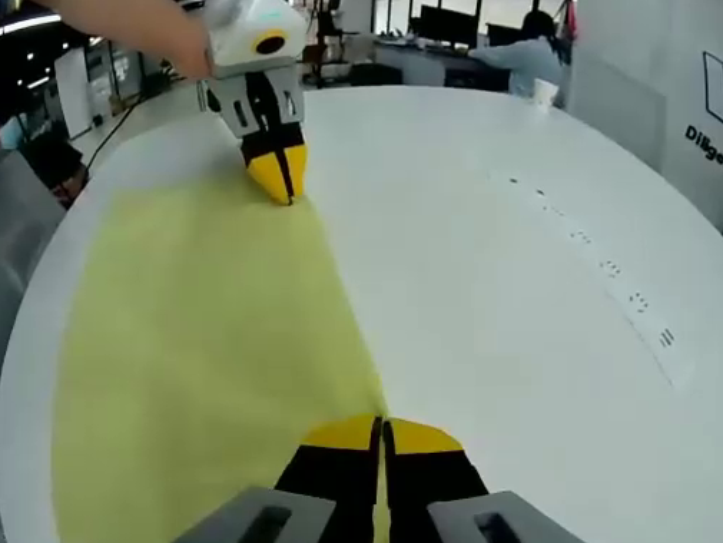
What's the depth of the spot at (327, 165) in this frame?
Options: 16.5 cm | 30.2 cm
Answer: 30.2 cm
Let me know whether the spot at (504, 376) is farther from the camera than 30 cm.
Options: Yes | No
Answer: No
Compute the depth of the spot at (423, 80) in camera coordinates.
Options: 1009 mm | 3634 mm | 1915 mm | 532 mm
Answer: 1915 mm
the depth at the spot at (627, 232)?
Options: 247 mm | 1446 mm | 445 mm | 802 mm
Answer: 247 mm
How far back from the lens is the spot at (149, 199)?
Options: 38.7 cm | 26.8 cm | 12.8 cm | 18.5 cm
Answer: 26.8 cm
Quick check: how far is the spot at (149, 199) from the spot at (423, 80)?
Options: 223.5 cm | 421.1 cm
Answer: 223.5 cm
